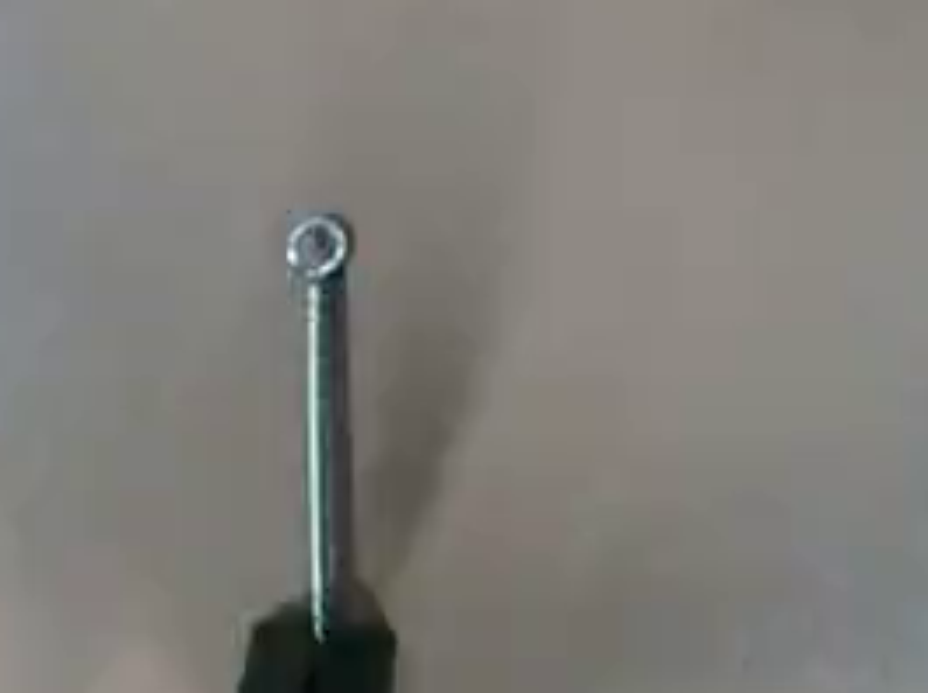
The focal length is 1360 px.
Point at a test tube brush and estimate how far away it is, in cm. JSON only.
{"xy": [323, 439], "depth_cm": 15.0}
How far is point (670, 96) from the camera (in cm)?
14.8
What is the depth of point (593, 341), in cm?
15.3
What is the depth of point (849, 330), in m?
0.151
